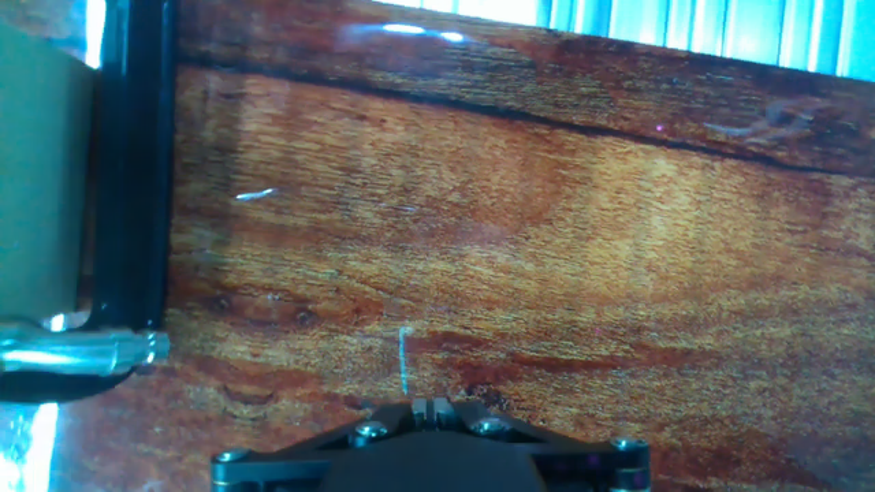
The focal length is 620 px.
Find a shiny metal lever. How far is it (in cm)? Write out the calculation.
Position in the image: (104, 353)
Opposite edges: (83, 373), (84, 331)
Span in pixels = √((84 − 83)² + (373 − 331)²) = 42 px
Physical span ≈ 1.8 cm
Depth = focal length × physical span ÷ span in pixels = 620 × 1.8 ÷ 42 = 26.6 cm
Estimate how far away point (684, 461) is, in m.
0.418
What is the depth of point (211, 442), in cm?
41.7
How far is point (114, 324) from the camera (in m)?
0.371
